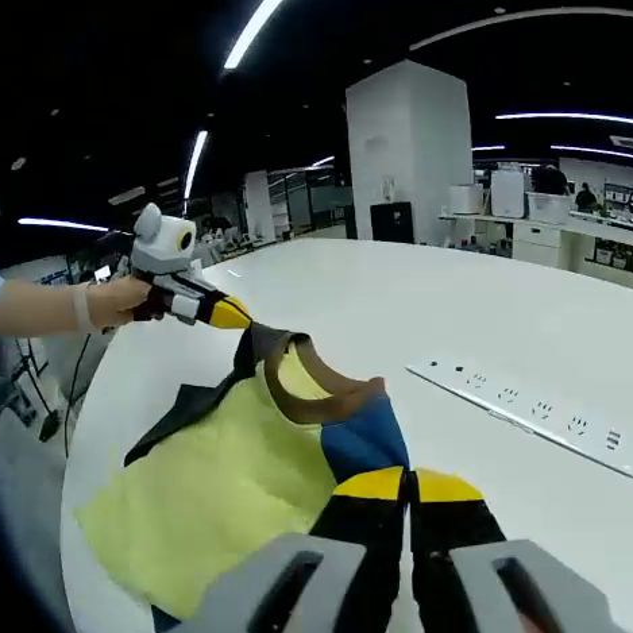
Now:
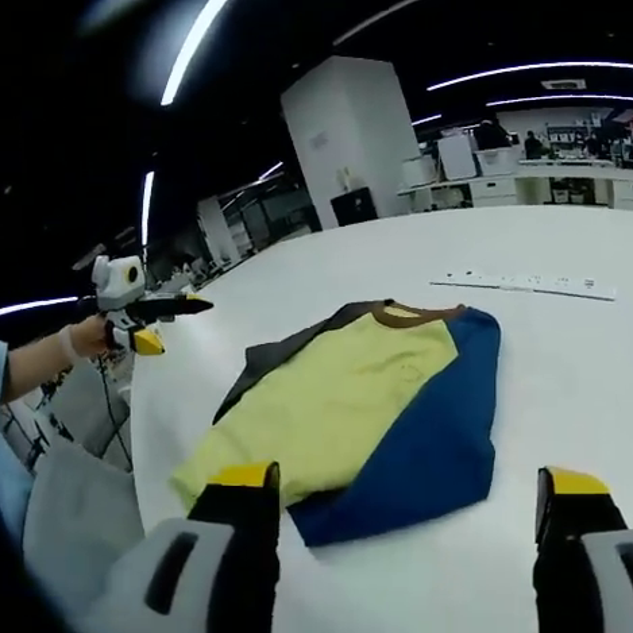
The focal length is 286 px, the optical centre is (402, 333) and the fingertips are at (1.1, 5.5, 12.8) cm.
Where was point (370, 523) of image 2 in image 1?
out of view
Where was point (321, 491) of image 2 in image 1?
[167, 614]
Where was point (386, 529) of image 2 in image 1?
out of view
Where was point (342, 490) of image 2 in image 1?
[179, 621]
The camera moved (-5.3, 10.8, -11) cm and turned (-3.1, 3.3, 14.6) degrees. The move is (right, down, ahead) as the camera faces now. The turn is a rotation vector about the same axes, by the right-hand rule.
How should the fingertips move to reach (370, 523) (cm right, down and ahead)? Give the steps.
Same point in image 1: out of view, so can't triangulate
Depth by eye ≈ 15.4 cm
Right of the camera ≈ -2.1 cm
Down from the camera ≈ 12.2 cm
Offset = (right, down, depth) − fingertips = (-2.1, 12.2, 15.4) − (1.1, 5.5, 12.8) = (-3.2, 6.7, 2.6) cm
Between the fingers? no
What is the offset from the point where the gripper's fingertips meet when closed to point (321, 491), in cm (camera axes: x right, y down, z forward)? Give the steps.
Same point in image 1: (167, 614)
Lens distortion: too large to triangulate
Depth by eye ≈ 18.5 cm
Right of the camera ≈ -6.0 cm
Down from the camera ≈ 11.9 cm
Offset = (right, down, depth) − fingertips = (-6.0, 11.9, 18.5) − (1.1, 5.5, 12.8) = (-7.1, 6.4, 5.7) cm
Between the fingers? no
